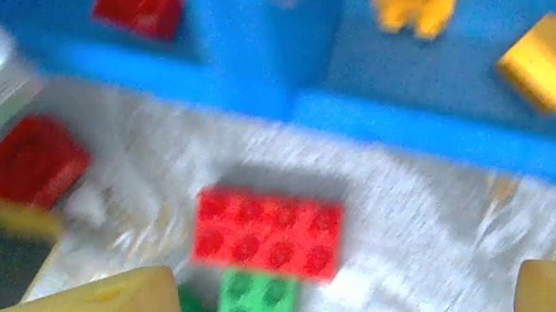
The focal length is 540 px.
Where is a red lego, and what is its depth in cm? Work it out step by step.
Pixel: (247, 230)
Endpoints: (196, 222), (340, 244)
Apparent span = √((340 − 196)² + (244 − 222)²) = 146 px
Actual span ≈ 6.4 cm
Distance = focal length × actual span ÷ apparent span = 540 × 6.4 ÷ 146 = 23.7 cm
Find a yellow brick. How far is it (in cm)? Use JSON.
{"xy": [553, 67], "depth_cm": 20.3}
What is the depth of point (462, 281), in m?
0.235
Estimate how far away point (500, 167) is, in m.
0.186
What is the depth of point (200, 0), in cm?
14.7
